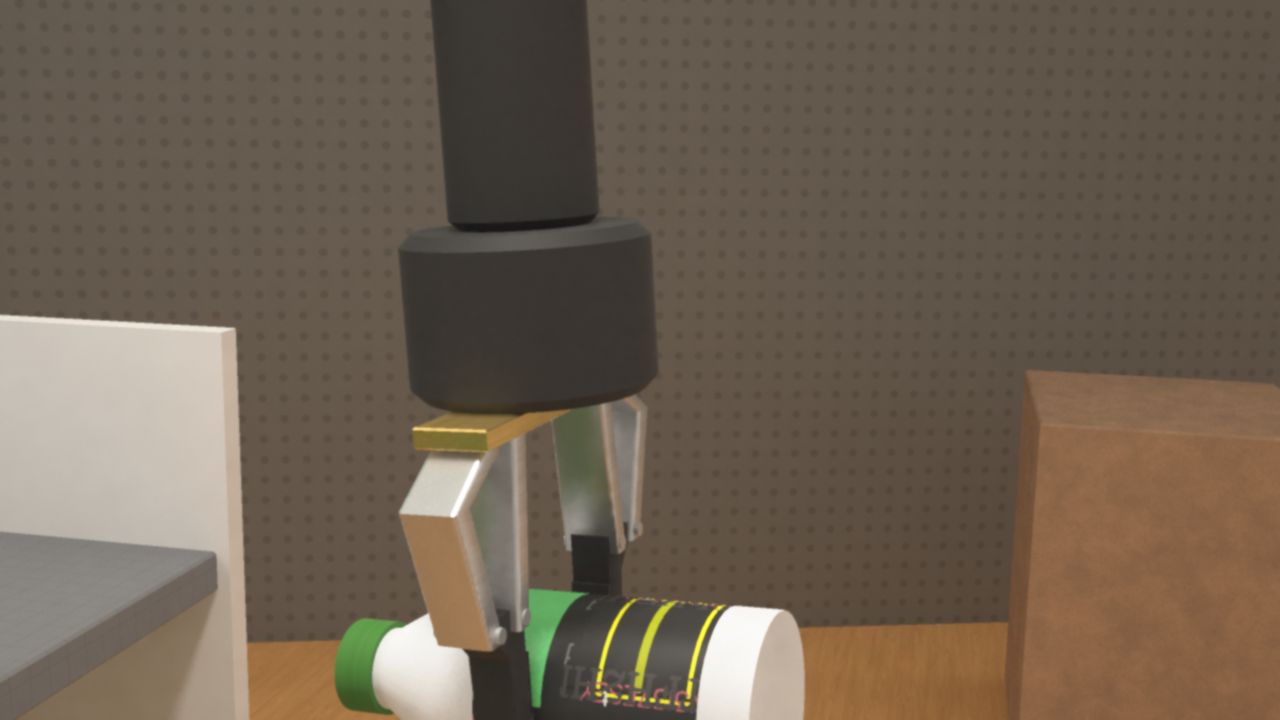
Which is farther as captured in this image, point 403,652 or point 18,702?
point 18,702

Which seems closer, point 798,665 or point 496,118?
point 496,118

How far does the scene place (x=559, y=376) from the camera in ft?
1.239

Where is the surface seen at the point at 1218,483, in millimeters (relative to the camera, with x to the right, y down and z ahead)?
(935, 200, 2234)

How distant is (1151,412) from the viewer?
2380 millimetres

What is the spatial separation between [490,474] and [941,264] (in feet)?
8.989

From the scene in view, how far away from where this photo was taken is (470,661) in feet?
1.283

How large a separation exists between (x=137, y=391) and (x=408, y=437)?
1.983m

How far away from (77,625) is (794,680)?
22.86 inches

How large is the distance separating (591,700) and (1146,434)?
2032 millimetres

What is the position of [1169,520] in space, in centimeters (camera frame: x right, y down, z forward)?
(86.6, 26.3, 226.1)

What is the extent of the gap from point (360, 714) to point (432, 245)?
242.7 centimetres

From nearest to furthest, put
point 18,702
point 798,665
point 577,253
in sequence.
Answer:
point 577,253 → point 798,665 → point 18,702

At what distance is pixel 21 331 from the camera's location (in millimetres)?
992

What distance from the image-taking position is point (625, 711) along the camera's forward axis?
39.0 cm

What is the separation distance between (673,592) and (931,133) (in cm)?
115.3

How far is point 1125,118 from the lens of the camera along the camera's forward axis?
301.2cm

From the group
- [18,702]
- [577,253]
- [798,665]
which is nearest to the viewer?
[577,253]

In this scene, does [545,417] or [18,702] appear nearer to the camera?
[545,417]

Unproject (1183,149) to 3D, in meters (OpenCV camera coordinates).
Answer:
(1.196, -0.463, 3.040)

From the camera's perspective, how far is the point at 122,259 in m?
2.818

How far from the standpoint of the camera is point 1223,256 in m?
3.095

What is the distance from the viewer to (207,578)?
3.207ft
